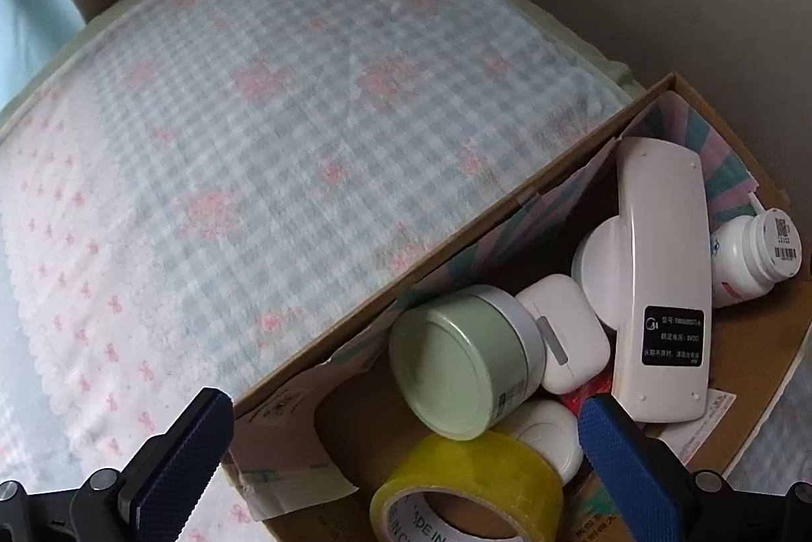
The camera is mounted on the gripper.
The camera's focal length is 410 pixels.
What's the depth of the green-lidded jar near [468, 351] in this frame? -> The range from the camera to the green-lidded jar near [468, 351] is 16.6 cm.
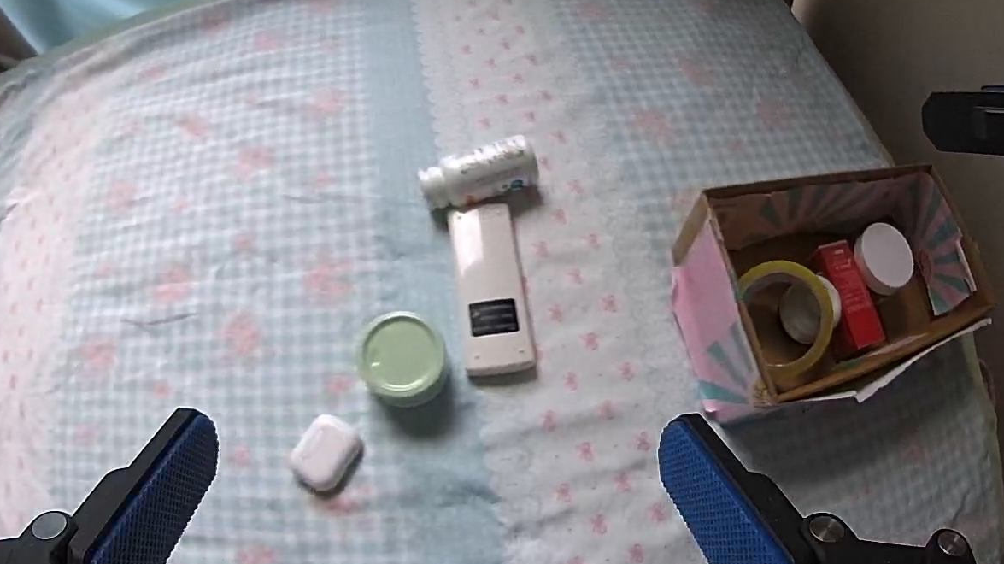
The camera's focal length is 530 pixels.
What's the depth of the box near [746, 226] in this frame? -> The range from the camera to the box near [746, 226] is 40.9 cm.
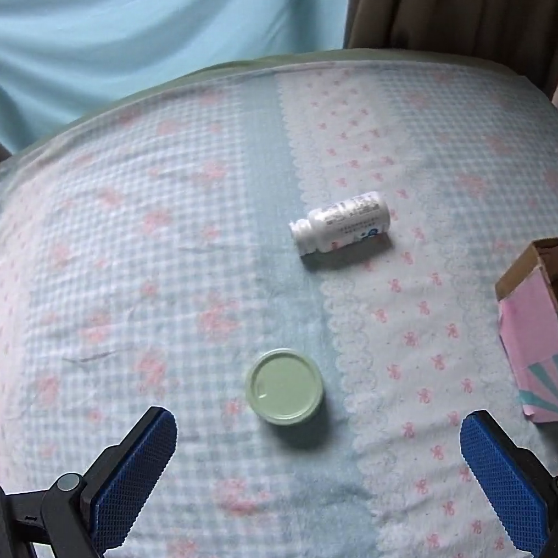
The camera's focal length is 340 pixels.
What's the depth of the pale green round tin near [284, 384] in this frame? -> The range from the camera to the pale green round tin near [284, 384] is 29.0 cm.
